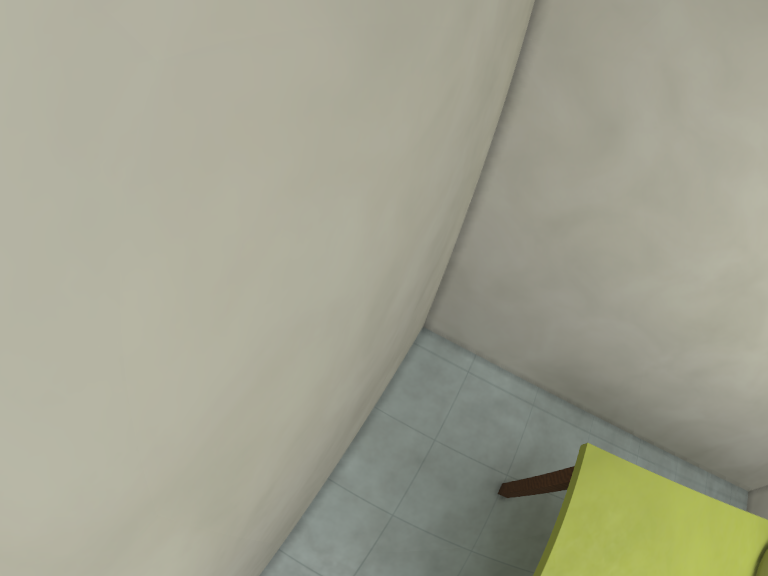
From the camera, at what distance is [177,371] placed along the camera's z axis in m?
0.176

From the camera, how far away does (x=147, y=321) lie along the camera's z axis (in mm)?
139

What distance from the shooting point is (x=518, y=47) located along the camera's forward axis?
25.78 inches

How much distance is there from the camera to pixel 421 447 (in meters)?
1.471

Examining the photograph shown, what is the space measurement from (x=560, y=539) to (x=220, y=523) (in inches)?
33.65

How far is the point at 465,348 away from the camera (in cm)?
180.8

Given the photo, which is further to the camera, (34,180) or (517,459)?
(517,459)

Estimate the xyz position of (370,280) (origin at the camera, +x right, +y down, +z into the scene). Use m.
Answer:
(-0.019, -0.011, 0.474)

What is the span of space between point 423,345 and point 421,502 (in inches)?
32.57

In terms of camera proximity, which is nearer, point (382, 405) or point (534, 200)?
point (534, 200)

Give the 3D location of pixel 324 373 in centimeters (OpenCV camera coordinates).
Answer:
(-8.9, 12.7, 48.4)

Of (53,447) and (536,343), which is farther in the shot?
(536,343)

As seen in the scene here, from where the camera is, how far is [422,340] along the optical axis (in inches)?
71.61

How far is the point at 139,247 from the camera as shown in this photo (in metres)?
0.118

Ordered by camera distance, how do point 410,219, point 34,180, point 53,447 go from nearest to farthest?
1. point 34,180
2. point 53,447
3. point 410,219

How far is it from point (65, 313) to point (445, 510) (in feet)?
5.323

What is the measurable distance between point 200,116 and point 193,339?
0.129 metres

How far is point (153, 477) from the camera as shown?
0.183 meters

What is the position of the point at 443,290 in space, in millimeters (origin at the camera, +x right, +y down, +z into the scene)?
(280, 12, 1568)

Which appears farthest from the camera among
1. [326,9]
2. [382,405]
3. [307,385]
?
[382,405]

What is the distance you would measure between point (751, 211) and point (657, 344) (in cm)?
70.1

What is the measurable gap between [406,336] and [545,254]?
0.618m

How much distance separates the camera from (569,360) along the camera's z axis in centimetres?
143.0
